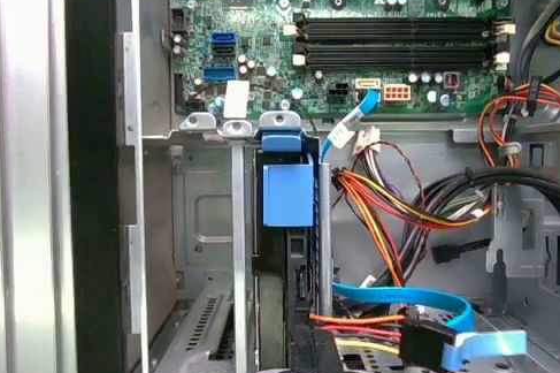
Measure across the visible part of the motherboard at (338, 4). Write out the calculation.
True span ≈ 24.6 cm
Endpoints: (173, 4), (509, 4)
Span in the image = 509 - 173 = 336 px
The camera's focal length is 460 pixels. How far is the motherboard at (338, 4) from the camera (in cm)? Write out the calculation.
Distance from the camera = focal length * true span / span in the image = 460 * 24.6 / 336 = 33.7 cm
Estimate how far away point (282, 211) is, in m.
0.19
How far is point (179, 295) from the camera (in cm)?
35.2
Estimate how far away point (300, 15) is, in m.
0.31
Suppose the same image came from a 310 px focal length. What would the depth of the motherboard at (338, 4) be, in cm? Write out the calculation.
Distance from the camera = focal length * true span / span in the image = 310 * 24.6 / 336 = 22.7 cm
